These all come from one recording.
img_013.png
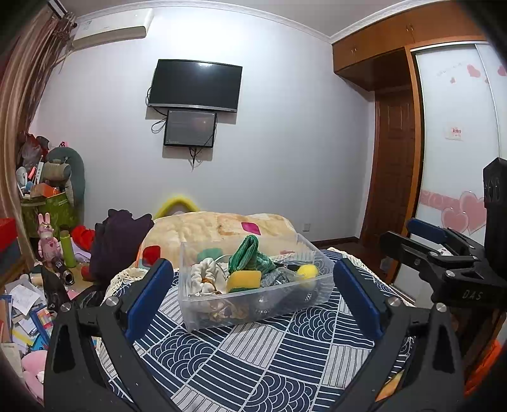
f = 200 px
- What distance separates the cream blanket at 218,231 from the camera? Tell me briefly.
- The cream blanket at 218,231 sits about 80.4 centimeters away.
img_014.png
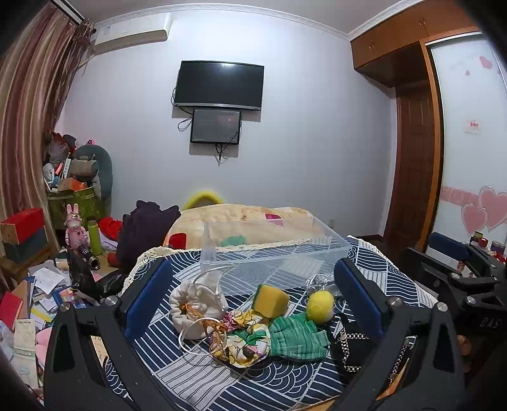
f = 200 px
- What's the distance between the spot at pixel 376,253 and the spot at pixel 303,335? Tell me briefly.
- ~30.8 centimeters
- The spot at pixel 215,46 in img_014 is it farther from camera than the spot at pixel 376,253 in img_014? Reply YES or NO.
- YES
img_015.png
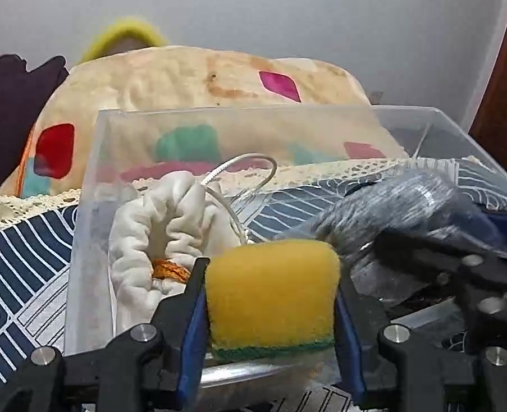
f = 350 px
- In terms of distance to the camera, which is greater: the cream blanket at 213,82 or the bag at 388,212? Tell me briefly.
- The cream blanket is the farther one.
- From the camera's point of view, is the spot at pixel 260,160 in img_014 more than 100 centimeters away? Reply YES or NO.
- YES
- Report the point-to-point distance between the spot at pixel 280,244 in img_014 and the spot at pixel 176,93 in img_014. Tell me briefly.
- I get 151.2 centimeters.
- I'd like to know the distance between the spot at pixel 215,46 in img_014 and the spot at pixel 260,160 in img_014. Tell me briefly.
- Around 120.0 centimeters.
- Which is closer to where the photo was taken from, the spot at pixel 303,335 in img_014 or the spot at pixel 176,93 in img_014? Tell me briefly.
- Should be the spot at pixel 303,335 in img_014.
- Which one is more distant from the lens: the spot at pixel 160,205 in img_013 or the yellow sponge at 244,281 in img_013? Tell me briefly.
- I'd go with the spot at pixel 160,205 in img_013.
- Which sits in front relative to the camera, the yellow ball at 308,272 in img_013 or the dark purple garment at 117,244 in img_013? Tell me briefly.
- The nearer one is the yellow ball.
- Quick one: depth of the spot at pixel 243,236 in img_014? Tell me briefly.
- The depth is 43.8 centimeters.
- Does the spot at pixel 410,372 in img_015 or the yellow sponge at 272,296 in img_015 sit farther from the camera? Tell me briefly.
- Looks like the yellow sponge at 272,296 in img_015.
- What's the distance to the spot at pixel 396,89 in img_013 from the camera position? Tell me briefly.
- The depth is 154.8 centimeters.
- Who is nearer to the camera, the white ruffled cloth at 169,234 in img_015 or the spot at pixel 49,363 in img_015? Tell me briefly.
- The spot at pixel 49,363 in img_015 is in front.
